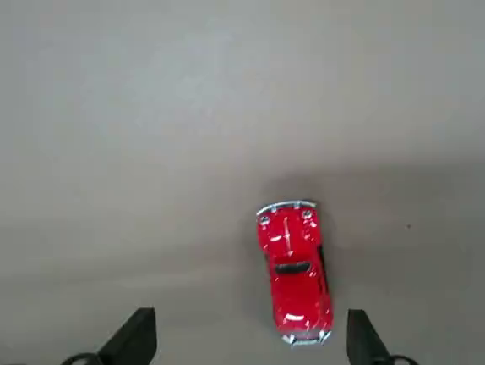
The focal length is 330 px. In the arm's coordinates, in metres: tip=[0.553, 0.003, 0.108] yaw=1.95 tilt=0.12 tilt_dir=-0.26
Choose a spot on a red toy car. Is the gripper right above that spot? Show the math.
Red toy car: pixel (295, 275)
Going straight down, the gripper lands at: (270, 252)
Offset right in the picture ≈ 0.018 m
Offset up in the picture ≈ -0.015 m
Picture right, in the arm's axes = (cos(yaw), sin(yaw)) = (cos(1.95), sin(1.95)) = (-0.370, 0.929)
Picture up, in the arm's axes = (-sin(yaw), cos(yaw)) = (-0.929, -0.370)
Move = offset right × picture right + offset up × picture up = 0.018 × (-0.370, 0.929) + (-0.015) × (-0.929, -0.370) = (0.007, 0.022) m
Goal = tip + move = (0.553, 0.003) + (0.007, 0.022) = (0.560, 0.025) m
Distance to move = √(0.007² + 0.022²) = 0.023 m
Lined up (within 0.02 m)? 0.023 ≥ 0.02, so no
